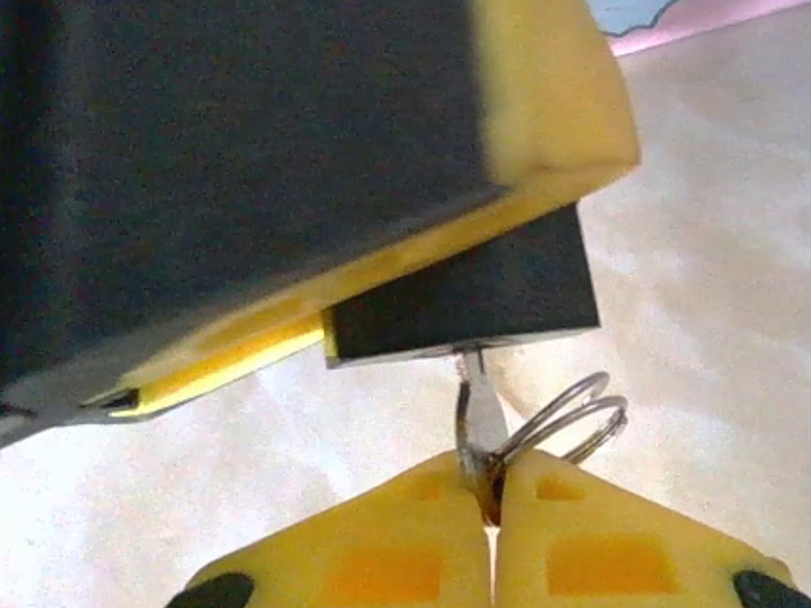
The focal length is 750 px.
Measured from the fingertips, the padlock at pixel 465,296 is 3 centimeters away.
